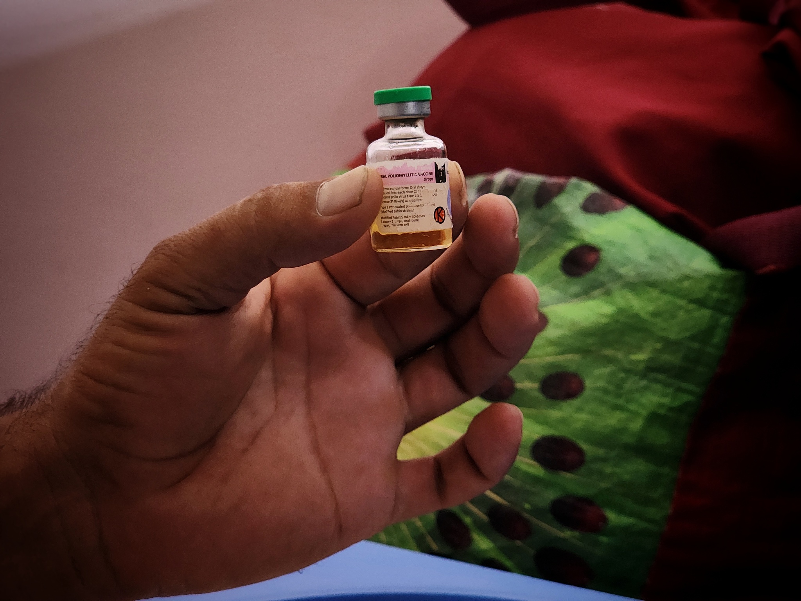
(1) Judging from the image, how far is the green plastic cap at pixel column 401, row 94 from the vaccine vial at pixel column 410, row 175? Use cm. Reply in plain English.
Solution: The Euclidean distance from the green plastic cap at pixel column 401, row 94 to the vaccine vial at pixel column 410, row 175 measures 2.1 cm.
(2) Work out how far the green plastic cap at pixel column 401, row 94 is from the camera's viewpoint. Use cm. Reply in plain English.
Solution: From the lens, the green plastic cap at pixel column 401, row 94 is about 19.1 cm away.
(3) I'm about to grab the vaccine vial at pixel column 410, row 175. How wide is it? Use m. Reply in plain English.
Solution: The real width of the vaccine vial at pixel column 410, row 175 is roughly 0.017 m.
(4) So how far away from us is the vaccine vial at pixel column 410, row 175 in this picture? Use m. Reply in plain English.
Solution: From the viewpoint of this photo, the vaccine vial at pixel column 410, row 175 is 0.189 m away.
